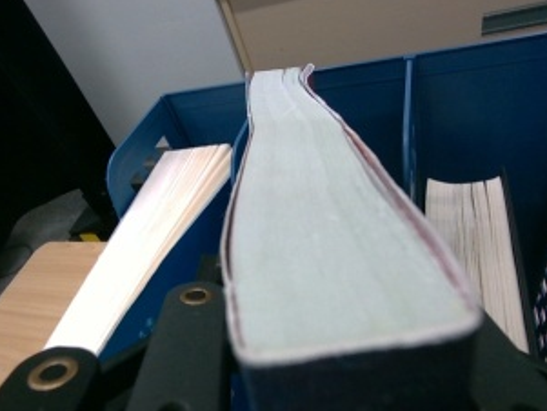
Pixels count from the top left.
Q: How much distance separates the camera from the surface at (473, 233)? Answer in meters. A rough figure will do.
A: 0.2
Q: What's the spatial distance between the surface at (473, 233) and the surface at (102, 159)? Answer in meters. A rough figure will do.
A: 1.6
